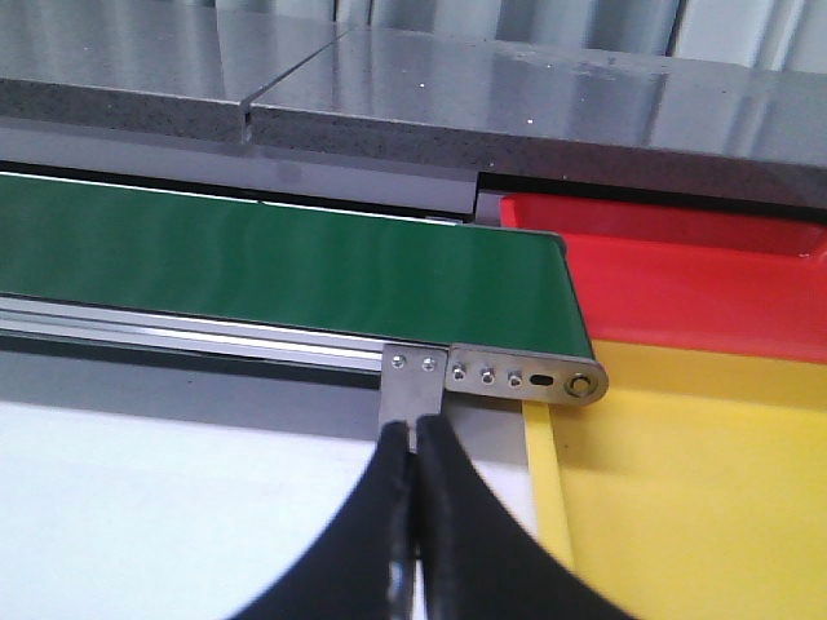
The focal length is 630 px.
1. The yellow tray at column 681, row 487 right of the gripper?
yes
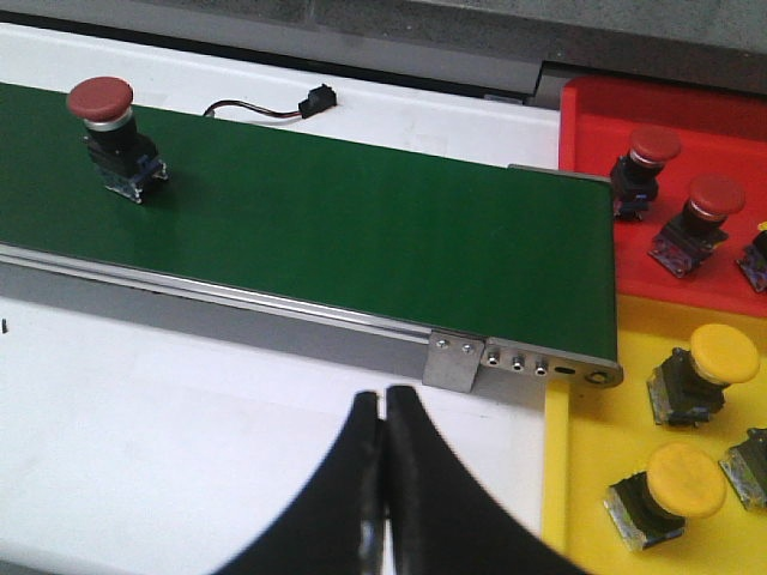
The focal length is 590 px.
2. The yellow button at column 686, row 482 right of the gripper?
yes
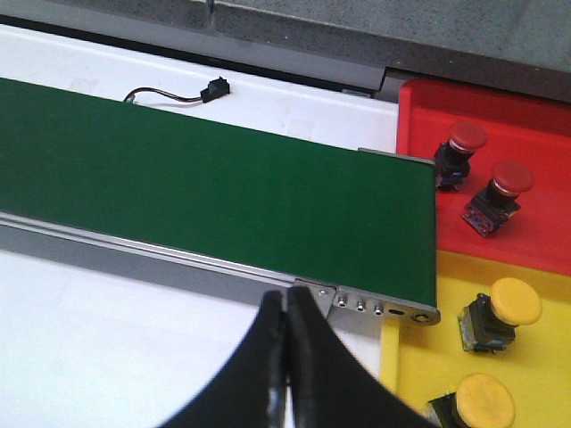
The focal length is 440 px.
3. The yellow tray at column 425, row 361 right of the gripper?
yes
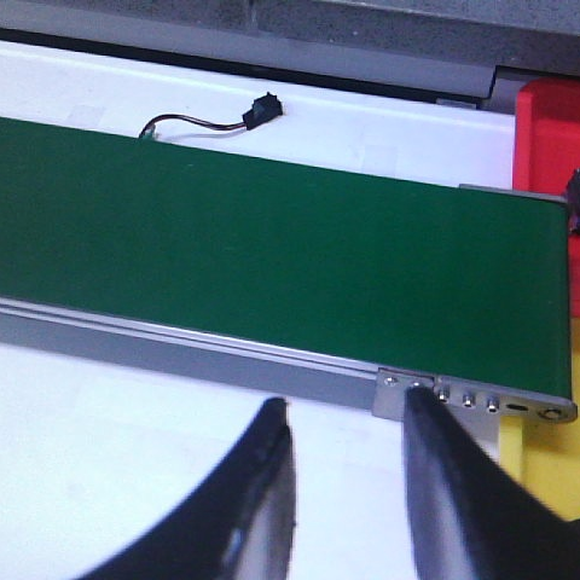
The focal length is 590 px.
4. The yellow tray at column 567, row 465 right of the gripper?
yes
